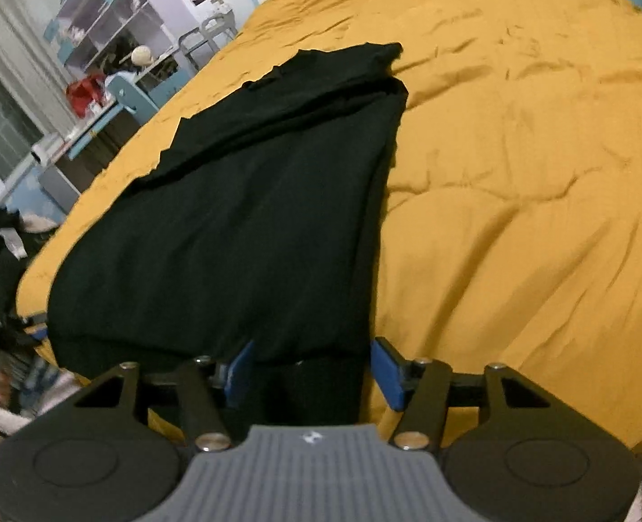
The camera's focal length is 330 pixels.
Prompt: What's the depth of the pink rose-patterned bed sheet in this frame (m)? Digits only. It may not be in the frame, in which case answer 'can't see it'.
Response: can't see it

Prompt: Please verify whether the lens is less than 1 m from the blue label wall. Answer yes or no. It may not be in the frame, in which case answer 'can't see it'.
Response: can't see it

